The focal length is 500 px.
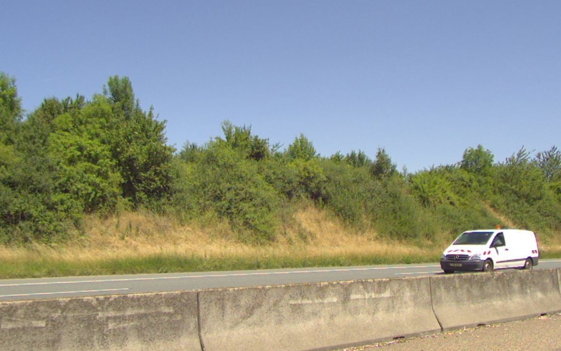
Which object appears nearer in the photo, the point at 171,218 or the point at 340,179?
the point at 171,218

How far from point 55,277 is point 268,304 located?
550 inches

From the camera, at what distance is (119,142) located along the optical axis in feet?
98.1

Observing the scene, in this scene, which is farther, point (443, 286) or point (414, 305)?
point (443, 286)

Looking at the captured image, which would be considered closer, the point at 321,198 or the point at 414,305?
the point at 414,305

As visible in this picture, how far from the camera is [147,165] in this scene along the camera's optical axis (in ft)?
104

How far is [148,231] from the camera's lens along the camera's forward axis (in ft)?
90.9

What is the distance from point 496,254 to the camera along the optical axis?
2166cm

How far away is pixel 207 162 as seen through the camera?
34679mm

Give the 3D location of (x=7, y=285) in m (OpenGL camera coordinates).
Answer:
(-8.00, -3.07, -13.81)

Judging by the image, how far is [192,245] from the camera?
24299 mm

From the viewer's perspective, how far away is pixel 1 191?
73.8ft

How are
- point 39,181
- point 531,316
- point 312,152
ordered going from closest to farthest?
point 531,316, point 39,181, point 312,152

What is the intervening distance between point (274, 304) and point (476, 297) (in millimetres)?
4244

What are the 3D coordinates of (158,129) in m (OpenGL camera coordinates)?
(-9.60, 3.43, -38.93)

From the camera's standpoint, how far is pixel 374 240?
123 ft

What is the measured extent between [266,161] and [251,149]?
26.2 feet

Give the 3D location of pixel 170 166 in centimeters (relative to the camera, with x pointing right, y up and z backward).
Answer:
(-703, 54, -3122)

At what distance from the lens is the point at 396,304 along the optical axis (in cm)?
708

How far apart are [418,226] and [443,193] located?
29.1ft

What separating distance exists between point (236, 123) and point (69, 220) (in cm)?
2345

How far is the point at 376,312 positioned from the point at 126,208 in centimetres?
2470

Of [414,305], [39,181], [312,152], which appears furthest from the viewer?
[312,152]
